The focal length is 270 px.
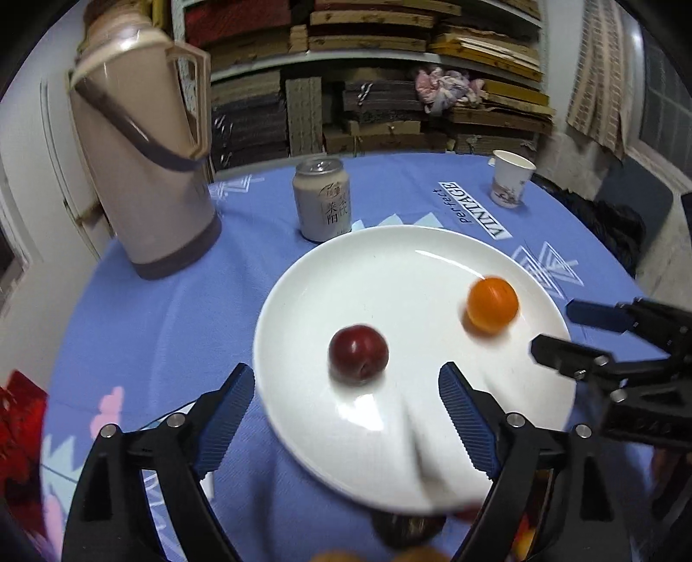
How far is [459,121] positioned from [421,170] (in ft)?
2.807

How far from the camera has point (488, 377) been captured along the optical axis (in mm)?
182

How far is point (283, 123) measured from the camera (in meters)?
1.020

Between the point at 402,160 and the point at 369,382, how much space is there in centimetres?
46.8

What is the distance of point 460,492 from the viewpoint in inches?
4.34

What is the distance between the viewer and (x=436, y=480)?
12.9 cm

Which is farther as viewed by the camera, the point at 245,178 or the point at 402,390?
the point at 245,178

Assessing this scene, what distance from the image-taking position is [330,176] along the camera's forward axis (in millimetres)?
261

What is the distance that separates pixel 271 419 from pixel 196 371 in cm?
11.1

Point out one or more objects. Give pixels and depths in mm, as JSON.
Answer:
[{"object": "plum", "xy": [358, 353], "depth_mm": 161}]

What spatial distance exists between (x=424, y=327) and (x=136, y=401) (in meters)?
0.278

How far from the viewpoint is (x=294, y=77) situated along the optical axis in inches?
35.20

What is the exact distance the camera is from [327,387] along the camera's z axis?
186mm

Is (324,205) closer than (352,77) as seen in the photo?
Yes

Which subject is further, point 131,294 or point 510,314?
point 131,294

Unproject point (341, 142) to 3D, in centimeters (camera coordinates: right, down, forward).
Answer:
(-2.6, -72.5, 112.1)

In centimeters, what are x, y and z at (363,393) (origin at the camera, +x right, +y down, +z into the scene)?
(1.2, 7.2, 18.3)

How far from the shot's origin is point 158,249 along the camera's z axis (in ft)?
0.896
